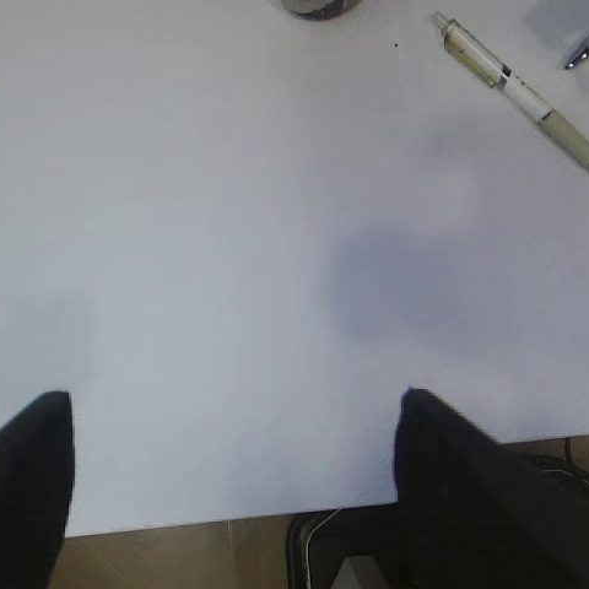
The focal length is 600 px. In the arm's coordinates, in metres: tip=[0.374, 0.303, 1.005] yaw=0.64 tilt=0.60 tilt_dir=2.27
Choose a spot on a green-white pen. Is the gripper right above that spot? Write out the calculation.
Green-white pen: pixel (523, 92)
Going straight down, the gripper lands at: (245, 421)
Gap right in the picture: about 0.169 m
Gap up in the picture: about 0.197 m
Picture right, in the arm's axes = (cos(yaw), sin(yaw)) = (cos(0.64), sin(0.64)) = (0.802, 0.597)
Picture up, in the arm's axes = (-sin(yaw), cos(yaw)) = (-0.597, 0.802)
Move = gap right * picture right + gap up * picture up = 0.169 * (0.802, 0.597) + 0.197 * (-0.597, 0.802) = (0.018, 0.259) m
New position = tip + move = (0.374, 0.303) + (0.018, 0.259) = (0.392, 0.562) m
Distance to move = sqrt(0.018^2 + 0.259^2) = 0.260 m
Lined up (within 0.02 m)? 0.260 >= 0.02, so no
